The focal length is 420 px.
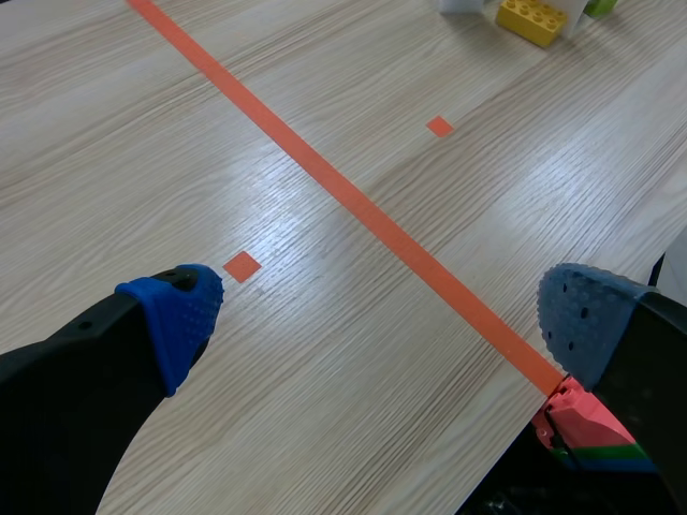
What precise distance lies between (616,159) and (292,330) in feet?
1.055

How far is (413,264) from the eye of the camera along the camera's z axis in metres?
0.311

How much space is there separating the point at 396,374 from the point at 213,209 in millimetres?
181

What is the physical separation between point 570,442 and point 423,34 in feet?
1.273

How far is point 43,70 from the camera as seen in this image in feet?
1.213

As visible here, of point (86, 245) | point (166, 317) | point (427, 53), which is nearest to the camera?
point (166, 317)

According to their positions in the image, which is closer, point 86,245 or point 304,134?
point 86,245

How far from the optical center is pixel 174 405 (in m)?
0.258

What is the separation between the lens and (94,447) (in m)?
0.073

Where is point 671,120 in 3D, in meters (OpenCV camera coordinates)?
(0.309, -0.139, 0.397)

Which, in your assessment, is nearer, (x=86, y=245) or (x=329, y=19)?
(x=86, y=245)

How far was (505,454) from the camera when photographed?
0.860ft

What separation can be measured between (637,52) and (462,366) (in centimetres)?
40.4

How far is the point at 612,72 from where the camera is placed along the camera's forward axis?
1.385ft

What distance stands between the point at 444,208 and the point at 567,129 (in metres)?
0.156

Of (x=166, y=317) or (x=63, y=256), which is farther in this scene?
(x=63, y=256)

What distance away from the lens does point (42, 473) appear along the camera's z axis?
6.3cm

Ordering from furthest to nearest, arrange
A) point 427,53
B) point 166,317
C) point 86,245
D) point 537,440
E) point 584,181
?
point 427,53 → point 584,181 → point 86,245 → point 537,440 → point 166,317

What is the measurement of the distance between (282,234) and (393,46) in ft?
0.779

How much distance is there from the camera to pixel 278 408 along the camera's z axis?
10.27 inches

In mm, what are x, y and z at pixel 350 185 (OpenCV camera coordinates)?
(3, -65, 338)

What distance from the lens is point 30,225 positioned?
0.304 metres

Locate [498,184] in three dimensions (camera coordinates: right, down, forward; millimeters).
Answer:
(126, -68, 349)
